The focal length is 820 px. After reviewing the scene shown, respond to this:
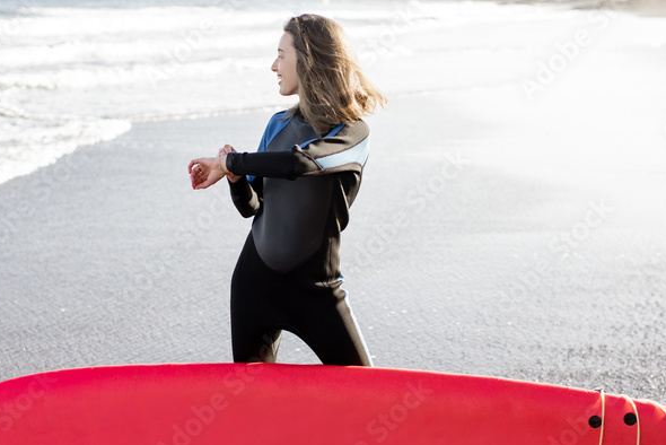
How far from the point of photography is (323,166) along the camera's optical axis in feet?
7.81

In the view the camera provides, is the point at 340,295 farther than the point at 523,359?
No

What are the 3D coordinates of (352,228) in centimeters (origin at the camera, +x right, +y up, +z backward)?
(14, -5, -607)

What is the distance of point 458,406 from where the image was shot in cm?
256

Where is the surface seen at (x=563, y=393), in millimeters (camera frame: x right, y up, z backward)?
(715, -533, -2576)

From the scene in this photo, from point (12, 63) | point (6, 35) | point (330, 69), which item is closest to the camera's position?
point (330, 69)

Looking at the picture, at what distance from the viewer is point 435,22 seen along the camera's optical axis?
139 feet

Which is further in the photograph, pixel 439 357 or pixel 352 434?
pixel 439 357

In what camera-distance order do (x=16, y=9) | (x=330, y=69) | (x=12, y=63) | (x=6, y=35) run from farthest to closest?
(x=16, y=9) > (x=6, y=35) > (x=12, y=63) > (x=330, y=69)

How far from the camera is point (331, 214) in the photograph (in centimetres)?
252

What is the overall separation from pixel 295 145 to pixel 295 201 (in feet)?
0.57

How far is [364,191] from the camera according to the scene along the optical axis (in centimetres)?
718

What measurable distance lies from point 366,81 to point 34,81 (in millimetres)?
14002

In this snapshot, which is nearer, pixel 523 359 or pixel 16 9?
pixel 523 359

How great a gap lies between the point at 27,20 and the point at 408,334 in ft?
119

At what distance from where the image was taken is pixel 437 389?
2573mm

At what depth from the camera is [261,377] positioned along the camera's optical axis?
2584 mm

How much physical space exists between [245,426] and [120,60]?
19550mm

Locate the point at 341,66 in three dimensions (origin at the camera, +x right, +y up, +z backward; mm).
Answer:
(23, 464, -2452)

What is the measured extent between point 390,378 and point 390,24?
129 feet

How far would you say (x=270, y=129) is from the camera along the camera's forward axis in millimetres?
2654

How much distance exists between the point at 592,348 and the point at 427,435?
180 centimetres

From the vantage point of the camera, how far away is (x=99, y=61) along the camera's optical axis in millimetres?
20136
